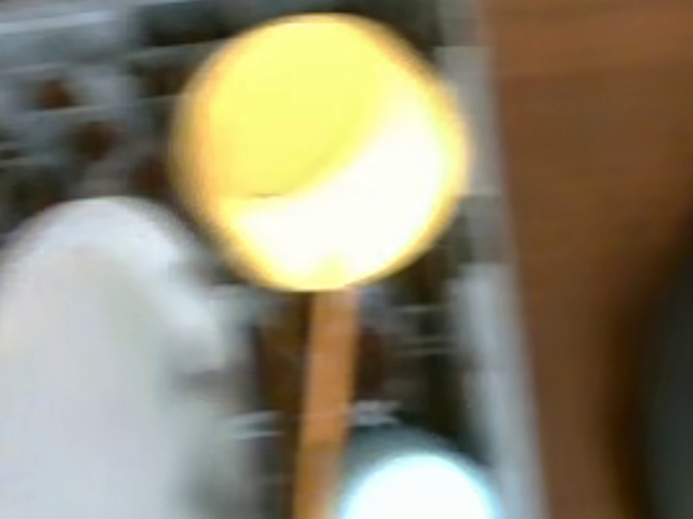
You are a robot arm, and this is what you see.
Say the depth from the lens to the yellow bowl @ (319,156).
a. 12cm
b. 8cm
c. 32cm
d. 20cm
c
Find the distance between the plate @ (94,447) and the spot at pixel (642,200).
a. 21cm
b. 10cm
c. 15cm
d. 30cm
d
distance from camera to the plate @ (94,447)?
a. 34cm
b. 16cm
a
